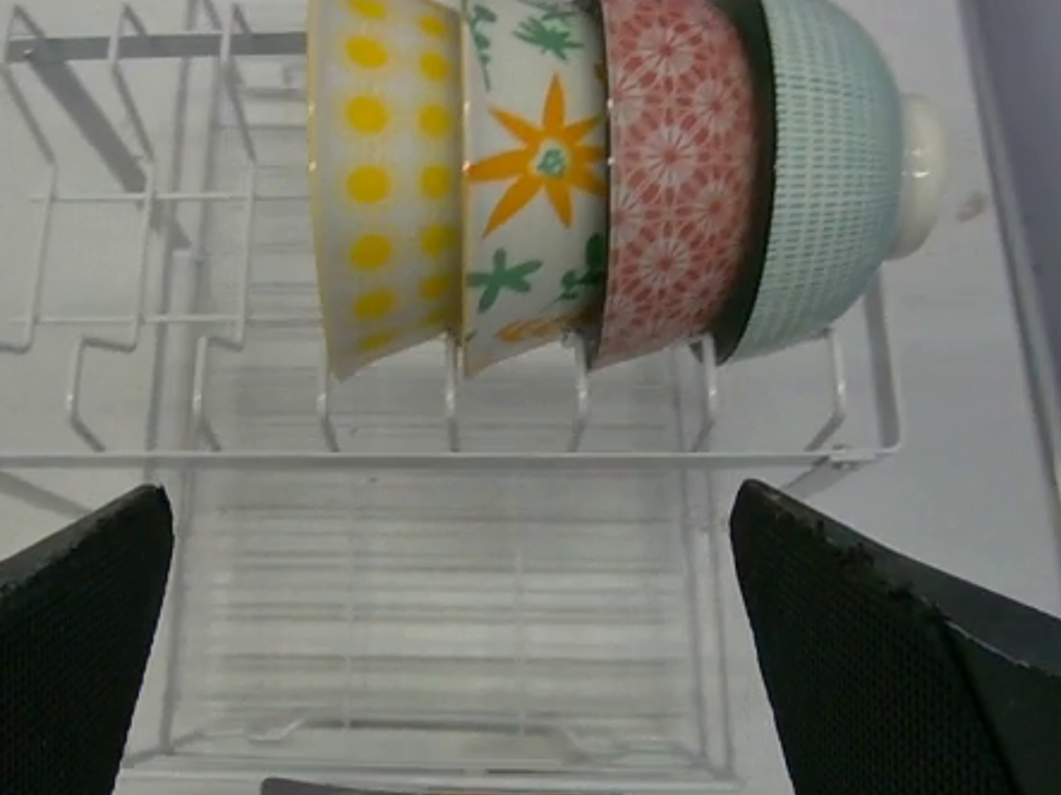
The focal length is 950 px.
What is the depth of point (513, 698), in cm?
49.8
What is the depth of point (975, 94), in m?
0.60
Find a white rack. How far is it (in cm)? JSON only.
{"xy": [475, 602], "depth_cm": 51.4}
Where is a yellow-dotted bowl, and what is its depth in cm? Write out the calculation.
Location: (384, 82)
Edges: (310, 166), (461, 166)
Apparent span = 461 - 310 = 151 px
Actual span ≈ 3.5 cm
Depth = focal length × actual span / apparent span = 950 × 3.5 / 151 = 22.0 cm
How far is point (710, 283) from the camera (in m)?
0.23
